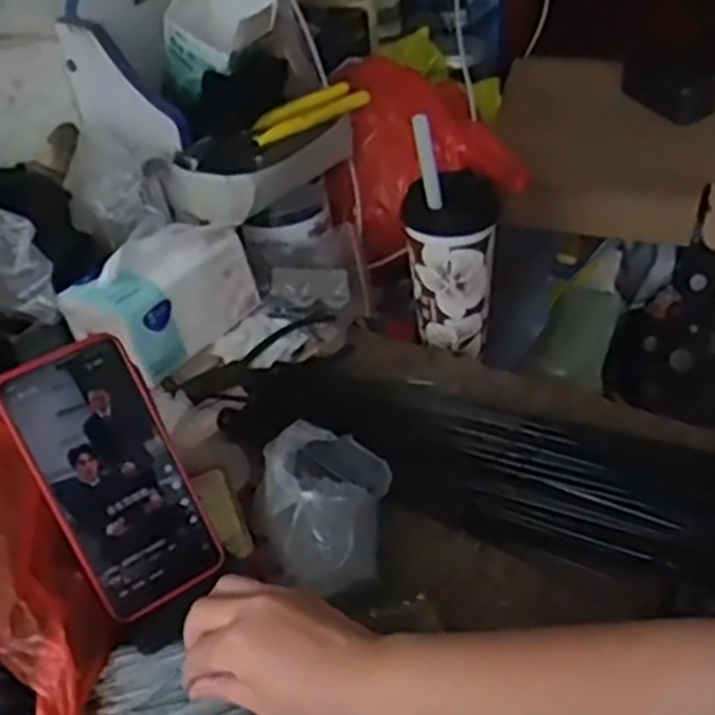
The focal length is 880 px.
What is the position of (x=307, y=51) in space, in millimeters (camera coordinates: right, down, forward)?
(-51, -317, 942)

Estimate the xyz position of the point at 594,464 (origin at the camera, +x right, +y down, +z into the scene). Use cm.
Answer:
(17.8, 8.0, 64.7)

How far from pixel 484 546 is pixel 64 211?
0.474 metres

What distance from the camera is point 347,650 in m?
0.447

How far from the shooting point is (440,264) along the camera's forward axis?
0.789 m

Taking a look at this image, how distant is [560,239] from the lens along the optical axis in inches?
43.61

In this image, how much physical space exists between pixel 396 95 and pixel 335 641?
2.054 feet

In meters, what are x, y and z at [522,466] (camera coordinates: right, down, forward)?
(0.124, 0.082, 0.651)

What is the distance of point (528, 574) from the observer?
602 millimetres

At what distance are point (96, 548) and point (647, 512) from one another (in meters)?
0.371

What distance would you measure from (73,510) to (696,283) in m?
1.073

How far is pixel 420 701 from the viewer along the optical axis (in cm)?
42.8

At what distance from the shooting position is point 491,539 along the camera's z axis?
0.623m

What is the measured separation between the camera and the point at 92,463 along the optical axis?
20.85 inches

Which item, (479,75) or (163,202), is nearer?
(163,202)

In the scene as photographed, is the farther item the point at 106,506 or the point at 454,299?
the point at 454,299

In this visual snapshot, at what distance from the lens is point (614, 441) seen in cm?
67.6

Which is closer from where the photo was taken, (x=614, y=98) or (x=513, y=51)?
(x=614, y=98)

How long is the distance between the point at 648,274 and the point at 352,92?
652 millimetres

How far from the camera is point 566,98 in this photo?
1.087 metres

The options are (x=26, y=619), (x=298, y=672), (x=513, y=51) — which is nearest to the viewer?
(x=298, y=672)

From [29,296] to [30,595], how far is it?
0.325 metres

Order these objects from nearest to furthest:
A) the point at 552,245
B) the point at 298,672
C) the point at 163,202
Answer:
the point at 298,672
the point at 163,202
the point at 552,245
